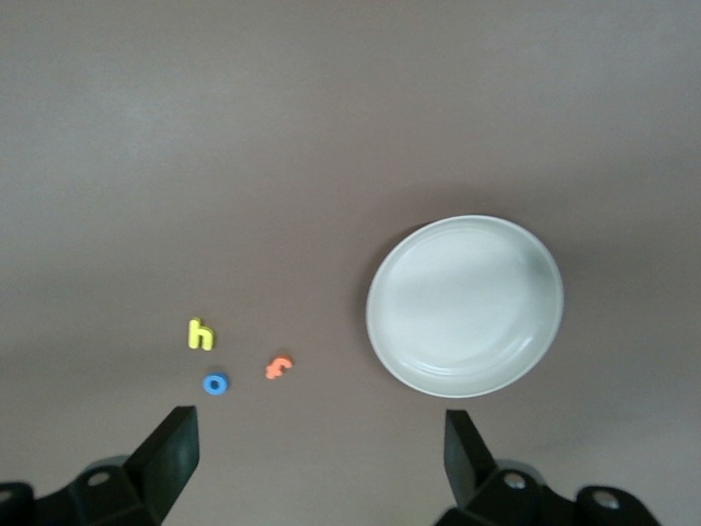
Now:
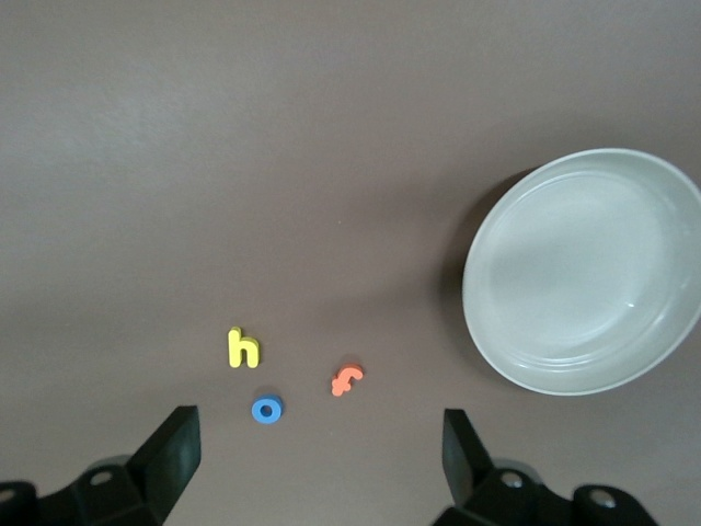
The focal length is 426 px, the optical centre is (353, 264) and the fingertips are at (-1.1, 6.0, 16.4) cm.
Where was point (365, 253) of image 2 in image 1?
[299, 272]
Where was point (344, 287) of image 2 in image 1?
[282, 296]
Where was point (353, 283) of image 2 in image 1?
[289, 294]
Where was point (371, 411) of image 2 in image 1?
[296, 393]
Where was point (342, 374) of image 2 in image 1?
[276, 362]
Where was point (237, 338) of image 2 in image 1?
[196, 326]
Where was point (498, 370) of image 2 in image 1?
[394, 373]
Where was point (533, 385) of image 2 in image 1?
[421, 386]
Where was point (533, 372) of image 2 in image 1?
[423, 376]
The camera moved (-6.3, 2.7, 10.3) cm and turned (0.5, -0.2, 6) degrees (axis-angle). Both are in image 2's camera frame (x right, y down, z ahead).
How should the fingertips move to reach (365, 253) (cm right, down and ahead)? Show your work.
Match in image 1: (299, 272)
Lens distortion: small
With the camera's turn undone = (299, 272) rotated by (-0.5, 0.2, -6) degrees = (302, 281)
Shift in x = 302 - 365 = -63 px
Pixels from centre = 302 - 353 = -51 px
Depth = (focal length * move right - pixels from centre * move ahead) / shift = (426 * (-6.3) - (-51) * 10.3) / (-63) = (-2683.8 - (-525.3)) / (-63) = -2158.5 / (-63) = 34.3 cm
Right of the camera = (x - centre x) * depth / focal length = (365 - 353) * 34.3 / 426 = 1.0 cm
Down from the camera = (y - centre y) * depth / focal length = (253 - 264) * 34.3 / 426 = -0.9 cm
From the fingertips = (right, down, depth) - fingertips = (1.0, -0.9, 34.3) - (-1.1, 6.0, 16.4) = (2.1, -6.9, 17.9) cm
Would closing now pinch that exact spot? no
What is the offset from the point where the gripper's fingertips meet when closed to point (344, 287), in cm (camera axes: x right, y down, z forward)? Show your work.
Match in image 1: (282, 296)
Lens distortion: small
With the camera's turn undone = (282, 296) rotated by (-0.5, 0.2, -6) degrees = (287, 307)
Shift in x = 287 - 344 = -57 px
Pixels from centre = 287 - 353 = -66 px
Depth = (focal length * move right - pixels from centre * move ahead) / shift = (426 * (-6.3) - (-66) * 10.3) / (-57) = (-2683.8 - (-679.8)) / (-57) = -2004 / (-57) = 35.2 cm
Right of the camera = (x - centre x) * depth / focal length = (344 - 353) * 35.2 / 426 = -0.7 cm
Down from the camera = (y - centre y) * depth / focal length = (287 - 264) * 35.2 / 426 = 1.9 cm
From the fingertips = (right, down, depth) - fingertips = (-0.7, 1.9, 35.2) - (-1.1, 6.0, 16.4) = (0.4, -4.1, 18.8) cm
Would closing now pinch that exact spot? no
